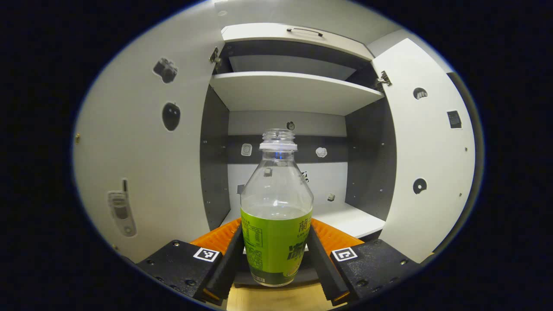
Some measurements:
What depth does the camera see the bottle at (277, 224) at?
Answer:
Around 8.6 cm.
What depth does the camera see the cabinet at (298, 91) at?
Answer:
Around 34.4 cm.
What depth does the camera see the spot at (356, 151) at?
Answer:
Around 47.2 cm.
